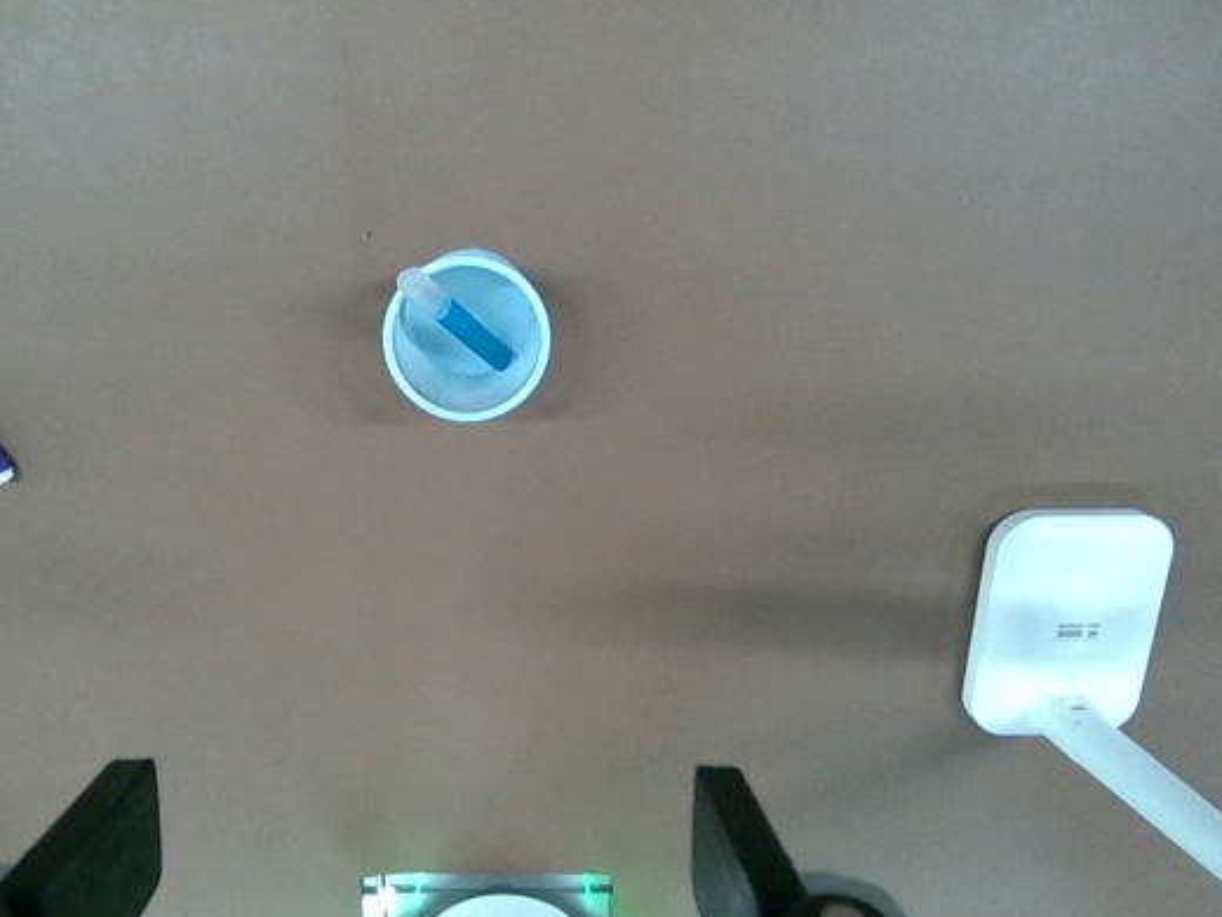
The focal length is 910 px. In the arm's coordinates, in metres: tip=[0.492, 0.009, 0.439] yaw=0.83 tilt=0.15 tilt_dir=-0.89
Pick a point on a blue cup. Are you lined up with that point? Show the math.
Blue cup: at (468, 339)
Where the gripper would land: (483, 382)
Gap right in the picture ~ -0.007 m
Gap up in the picture ~ 0.026 m
Picture right, in the arm's axes = (cos(yaw), sin(yaw)) = (cos(0.83), sin(0.83)) = (0.675, 0.738)
Picture up, in the arm's axes = (-sin(yaw), cos(yaw)) = (-0.738, 0.675)
Move = gap right * picture right + gap up * picture up = -0.007 * (0.675, 0.738) + 0.026 * (-0.738, 0.675) = (-0.024, 0.012) m
Target = tip + move = (0.492, 0.009) + (-0.024, 0.012) = (0.468, 0.021) m
Length of the move = sqrt((-0.024)**2 + 0.012**2) = 0.027 m
Lined up (within 0.02 m)? 0.027 >= 0.02, so no
